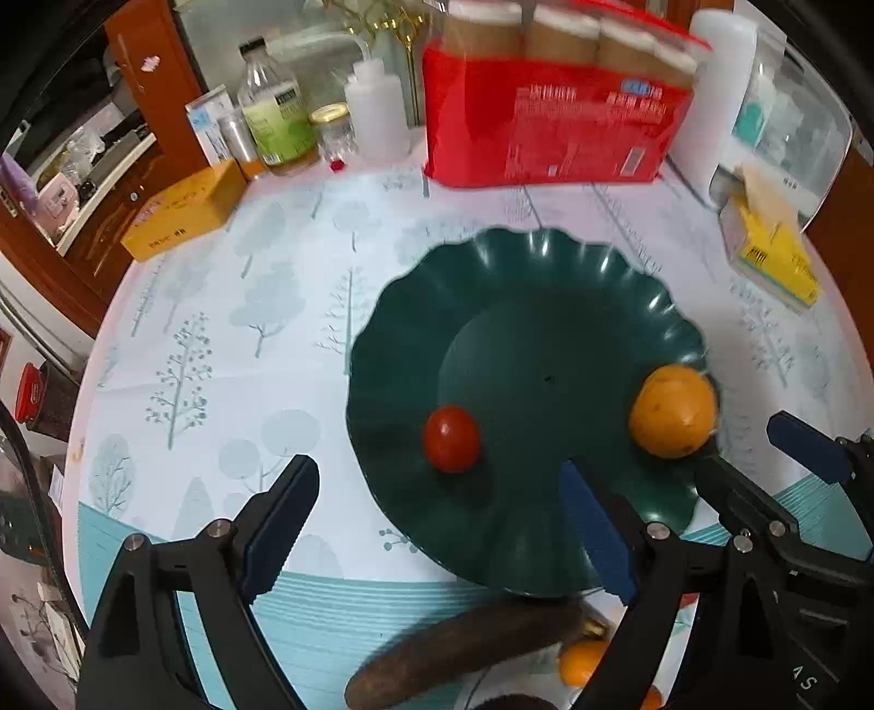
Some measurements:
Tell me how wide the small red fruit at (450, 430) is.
2.9 cm.
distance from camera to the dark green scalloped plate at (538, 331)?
21.8 cm.
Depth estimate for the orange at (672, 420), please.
14.6 cm.
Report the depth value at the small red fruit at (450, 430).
16.7 cm.
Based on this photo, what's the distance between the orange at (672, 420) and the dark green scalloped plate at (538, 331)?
10.6 cm.
